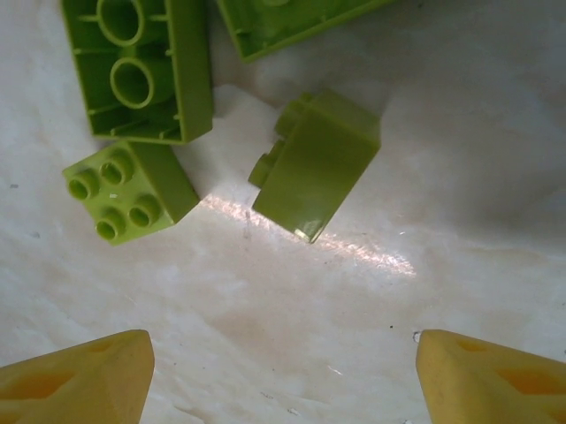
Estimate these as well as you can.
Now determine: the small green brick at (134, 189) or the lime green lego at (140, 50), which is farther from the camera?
The small green brick
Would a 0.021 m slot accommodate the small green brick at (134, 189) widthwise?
No
